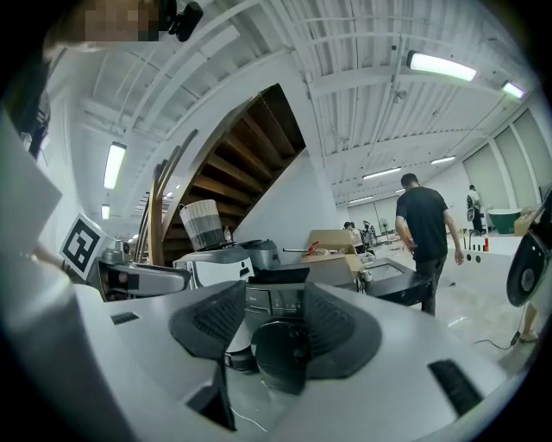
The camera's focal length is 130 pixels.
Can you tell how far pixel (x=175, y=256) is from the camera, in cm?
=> 171.5 centimetres.
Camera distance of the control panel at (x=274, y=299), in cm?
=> 56.6 centimetres.
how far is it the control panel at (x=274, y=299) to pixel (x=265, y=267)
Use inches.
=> 41.3 inches.
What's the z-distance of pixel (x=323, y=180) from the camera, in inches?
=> 89.1 inches.
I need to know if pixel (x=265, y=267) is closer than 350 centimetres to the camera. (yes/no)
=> Yes.
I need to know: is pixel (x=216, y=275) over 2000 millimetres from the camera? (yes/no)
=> No.
